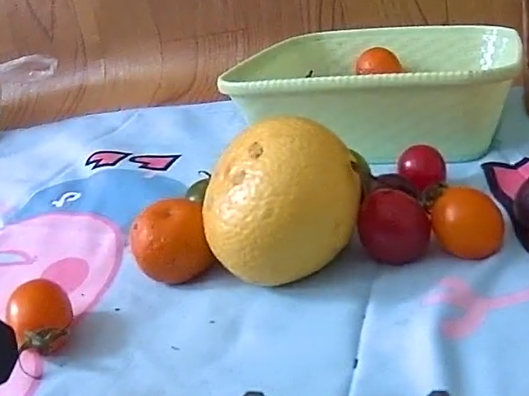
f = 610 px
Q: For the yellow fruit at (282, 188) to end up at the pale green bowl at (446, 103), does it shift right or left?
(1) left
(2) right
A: 2
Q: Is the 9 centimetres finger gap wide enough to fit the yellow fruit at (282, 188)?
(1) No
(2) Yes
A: 2
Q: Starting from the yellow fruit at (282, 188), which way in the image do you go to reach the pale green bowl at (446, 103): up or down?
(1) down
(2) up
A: 2
